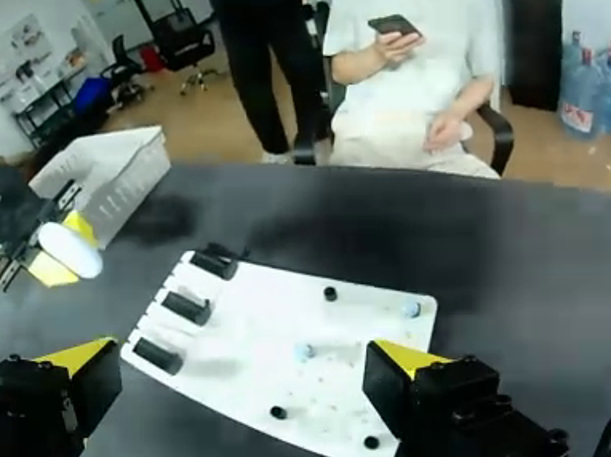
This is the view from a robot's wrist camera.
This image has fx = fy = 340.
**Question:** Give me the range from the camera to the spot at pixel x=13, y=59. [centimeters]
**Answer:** 249

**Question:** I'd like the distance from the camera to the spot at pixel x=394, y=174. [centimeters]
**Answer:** 43

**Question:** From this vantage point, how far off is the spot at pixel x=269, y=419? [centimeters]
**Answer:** 25

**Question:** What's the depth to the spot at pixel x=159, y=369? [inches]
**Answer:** 12

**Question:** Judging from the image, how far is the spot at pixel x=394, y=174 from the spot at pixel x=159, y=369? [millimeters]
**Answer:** 360

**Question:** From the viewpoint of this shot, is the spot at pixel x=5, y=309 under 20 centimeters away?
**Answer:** No.

